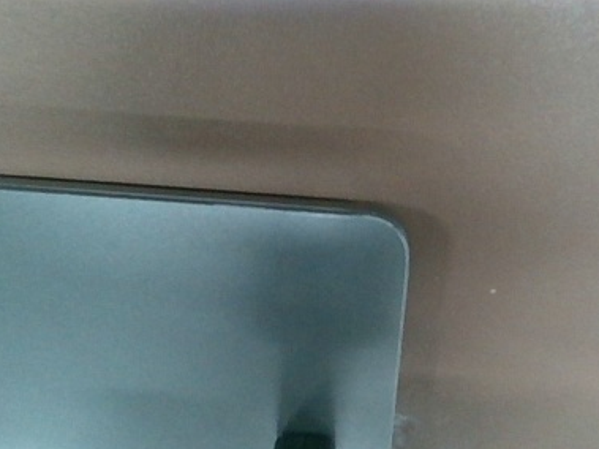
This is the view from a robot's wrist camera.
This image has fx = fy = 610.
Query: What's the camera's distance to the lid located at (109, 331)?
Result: It's roughly 6.1 in from the lens.
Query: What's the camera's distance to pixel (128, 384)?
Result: It's roughly 6.3 in from the lens.
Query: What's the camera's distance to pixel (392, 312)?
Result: It's roughly 5.5 in from the lens.
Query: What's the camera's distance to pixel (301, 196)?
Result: It's roughly 5.7 in from the lens.
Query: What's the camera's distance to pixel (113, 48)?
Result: It's roughly 5.5 in from the lens.
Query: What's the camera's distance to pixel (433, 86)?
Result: It's roughly 5.1 in from the lens.
